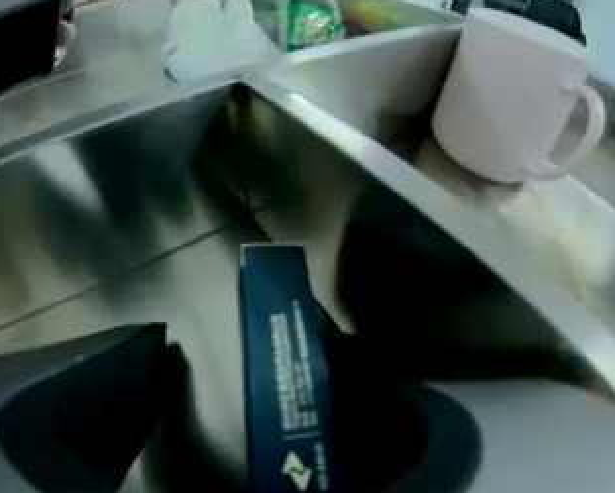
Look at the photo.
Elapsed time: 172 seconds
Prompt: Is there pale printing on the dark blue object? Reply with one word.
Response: Yes

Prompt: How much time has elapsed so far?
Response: So far, 172 seconds have elapsed.

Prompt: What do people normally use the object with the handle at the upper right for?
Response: Drinking hot beverages

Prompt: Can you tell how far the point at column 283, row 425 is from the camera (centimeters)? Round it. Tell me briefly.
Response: The depth is 8 centimetres.

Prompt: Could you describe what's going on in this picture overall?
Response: The view looks down into a metal sink with two basins, with dark gripper fingers at the bottom of the frame. A dark blue item with pale printing stands between the fingers, and a pale mug sits at the upper right. Some plastic packaging, partly green, lies along the far edge.

